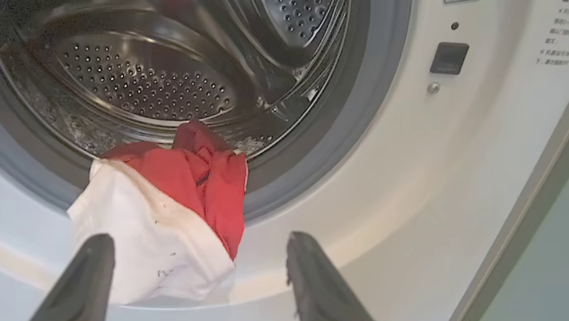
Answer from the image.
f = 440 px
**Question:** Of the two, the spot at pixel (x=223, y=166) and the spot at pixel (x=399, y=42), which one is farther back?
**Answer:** the spot at pixel (x=223, y=166)

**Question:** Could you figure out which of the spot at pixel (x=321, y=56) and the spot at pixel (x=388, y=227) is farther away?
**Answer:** the spot at pixel (x=388, y=227)

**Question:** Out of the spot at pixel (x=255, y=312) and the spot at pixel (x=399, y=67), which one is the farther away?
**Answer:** the spot at pixel (x=255, y=312)

